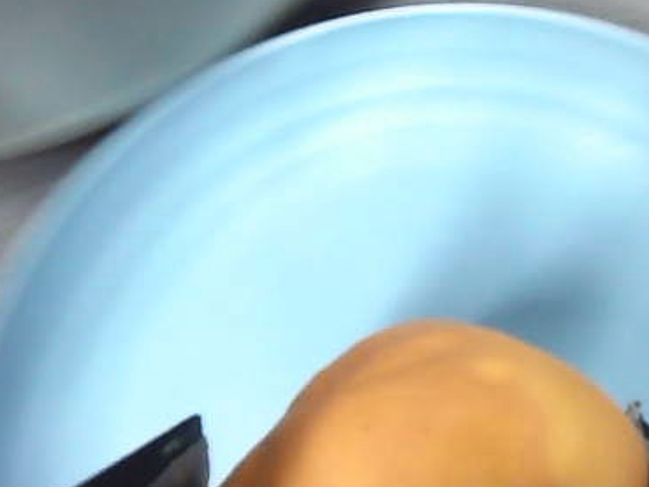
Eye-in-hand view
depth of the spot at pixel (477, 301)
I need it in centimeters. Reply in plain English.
It's 17.9 centimetres away.
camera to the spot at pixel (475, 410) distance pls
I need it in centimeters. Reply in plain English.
I'd say 8.7 centimetres.
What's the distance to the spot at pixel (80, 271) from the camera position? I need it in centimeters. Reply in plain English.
The depth is 18.6 centimetres.
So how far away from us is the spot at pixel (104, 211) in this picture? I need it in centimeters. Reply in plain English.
The spot at pixel (104, 211) sits about 18.4 centimetres away.
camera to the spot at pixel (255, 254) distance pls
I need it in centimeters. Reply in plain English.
Roughly 19.2 centimetres from the viewpoint.
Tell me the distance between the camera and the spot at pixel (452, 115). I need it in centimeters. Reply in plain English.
The spot at pixel (452, 115) sits about 18.5 centimetres away.
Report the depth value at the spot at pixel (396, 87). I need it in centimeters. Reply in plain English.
I'd say 18.4 centimetres.
